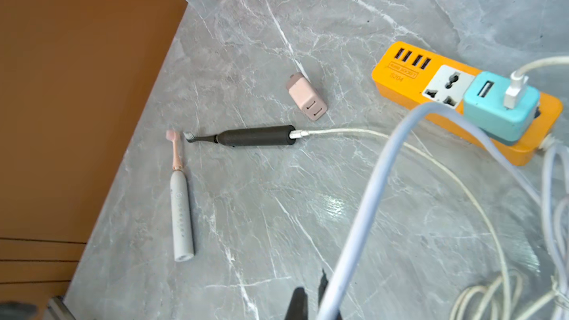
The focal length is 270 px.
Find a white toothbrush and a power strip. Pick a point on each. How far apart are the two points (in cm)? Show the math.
White toothbrush: pixel (180, 196), depth ≈ 41.2 cm
Power strip: pixel (415, 77), depth ≈ 26.5 cm
Offset across the image ≈ 33.5 cm
Depth offset = 41.2 - 26.5 = 14.7 cm
Distance = √(offset across the image² + depth offset²) = √(33.5² + 14.7²) = 36.6 cm
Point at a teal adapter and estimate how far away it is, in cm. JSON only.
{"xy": [505, 123], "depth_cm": 18.0}
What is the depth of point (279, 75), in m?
0.412
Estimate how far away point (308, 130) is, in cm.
35.0
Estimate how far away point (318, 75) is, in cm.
37.4
